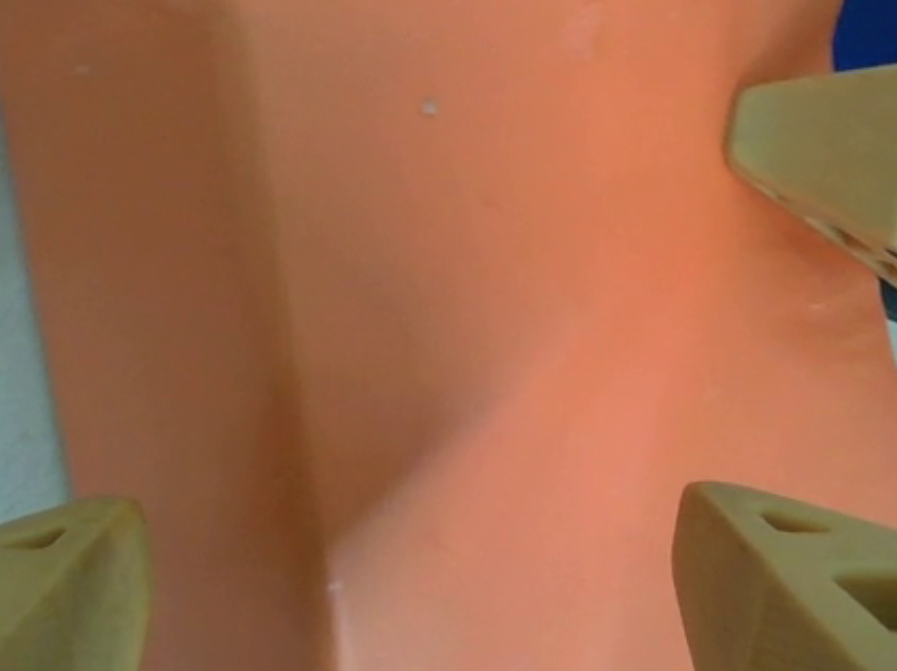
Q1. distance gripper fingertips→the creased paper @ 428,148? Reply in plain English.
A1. The separation between the fingertips and the creased paper @ 428,148 measures 4.3 centimeters.

